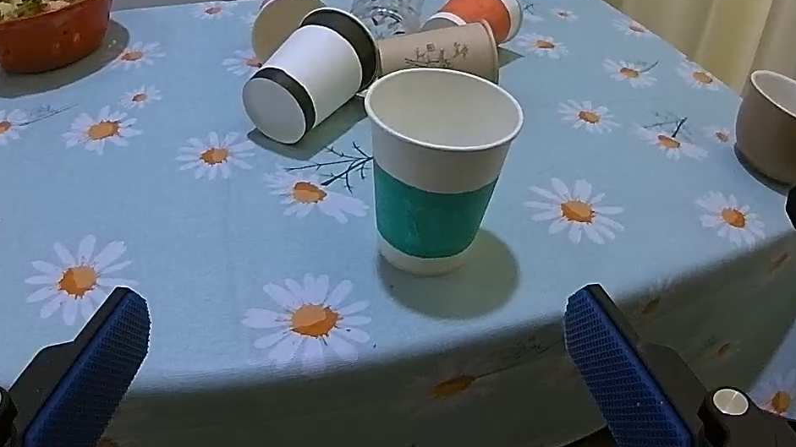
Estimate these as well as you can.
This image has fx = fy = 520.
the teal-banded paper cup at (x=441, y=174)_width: 6 centimetres.
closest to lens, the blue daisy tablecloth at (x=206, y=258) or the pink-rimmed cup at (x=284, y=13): The blue daisy tablecloth.
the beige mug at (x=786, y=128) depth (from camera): 31 centimetres.
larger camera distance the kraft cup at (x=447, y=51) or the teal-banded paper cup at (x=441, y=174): The kraft cup.
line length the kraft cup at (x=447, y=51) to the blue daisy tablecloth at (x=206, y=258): 23 centimetres.
